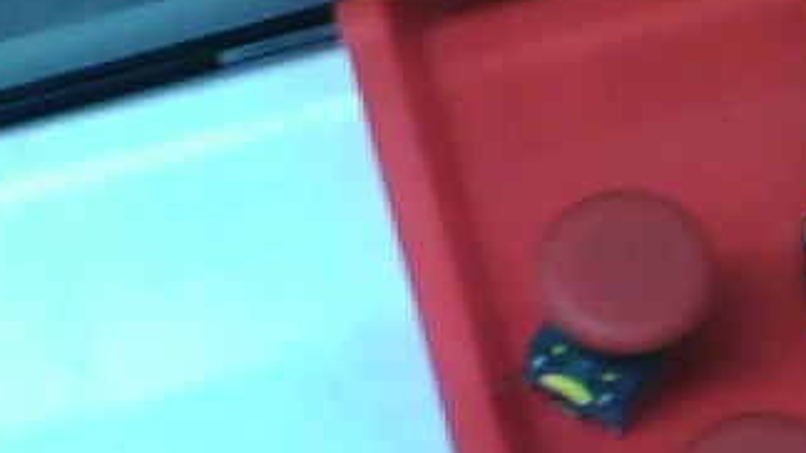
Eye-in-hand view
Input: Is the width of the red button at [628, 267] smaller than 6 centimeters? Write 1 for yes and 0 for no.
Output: 1
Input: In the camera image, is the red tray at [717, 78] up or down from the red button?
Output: up
